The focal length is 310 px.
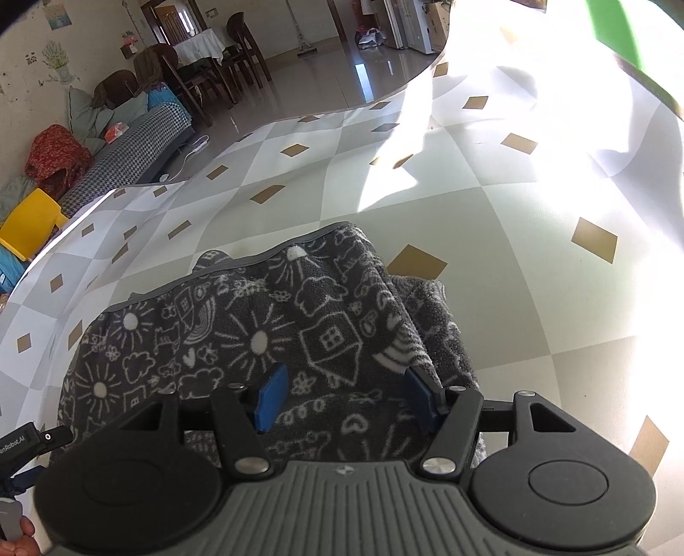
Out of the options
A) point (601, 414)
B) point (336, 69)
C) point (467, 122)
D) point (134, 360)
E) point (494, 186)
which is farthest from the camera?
point (336, 69)

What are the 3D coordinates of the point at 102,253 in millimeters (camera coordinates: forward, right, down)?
(631, -608, -110)

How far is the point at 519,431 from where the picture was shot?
2.53 inches

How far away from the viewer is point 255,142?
24.85 inches

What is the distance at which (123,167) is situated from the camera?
1.158 meters

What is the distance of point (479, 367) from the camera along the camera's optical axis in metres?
0.191

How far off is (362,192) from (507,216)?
16.1cm

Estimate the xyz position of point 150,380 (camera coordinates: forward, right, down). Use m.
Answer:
(0.209, -0.150, 0.065)

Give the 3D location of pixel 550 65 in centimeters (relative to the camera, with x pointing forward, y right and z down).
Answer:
(28.2, 28.8, -32.2)

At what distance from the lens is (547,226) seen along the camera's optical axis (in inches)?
9.43

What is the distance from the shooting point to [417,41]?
1819mm

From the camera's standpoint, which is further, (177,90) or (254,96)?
(254,96)

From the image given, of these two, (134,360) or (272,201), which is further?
(272,201)

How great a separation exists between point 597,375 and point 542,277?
0.089 metres

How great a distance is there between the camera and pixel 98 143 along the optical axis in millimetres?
1311

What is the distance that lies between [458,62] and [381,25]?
283.9cm

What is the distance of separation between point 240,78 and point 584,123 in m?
2.886

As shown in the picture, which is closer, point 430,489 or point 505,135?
point 430,489

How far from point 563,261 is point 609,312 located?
0.058 m

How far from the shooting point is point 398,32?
1922mm

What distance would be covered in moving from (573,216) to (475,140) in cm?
19.0

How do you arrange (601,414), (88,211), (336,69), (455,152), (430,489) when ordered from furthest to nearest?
(336,69) > (88,211) > (455,152) > (601,414) > (430,489)

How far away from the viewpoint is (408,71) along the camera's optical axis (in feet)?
5.539
